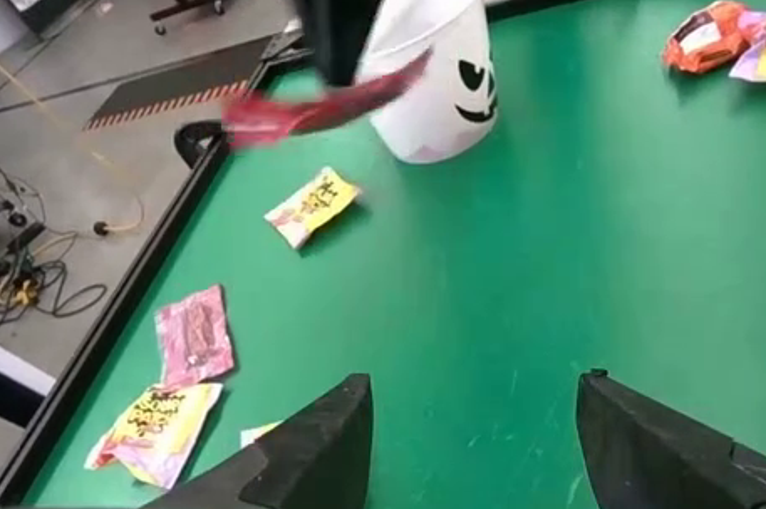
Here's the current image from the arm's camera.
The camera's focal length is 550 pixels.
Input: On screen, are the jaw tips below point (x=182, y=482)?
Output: no
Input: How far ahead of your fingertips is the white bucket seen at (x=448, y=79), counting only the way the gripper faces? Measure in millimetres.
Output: about 359 millimetres
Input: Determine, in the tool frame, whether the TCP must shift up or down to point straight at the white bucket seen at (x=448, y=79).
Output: up
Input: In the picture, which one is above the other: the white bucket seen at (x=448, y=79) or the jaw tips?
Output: the white bucket seen at (x=448, y=79)
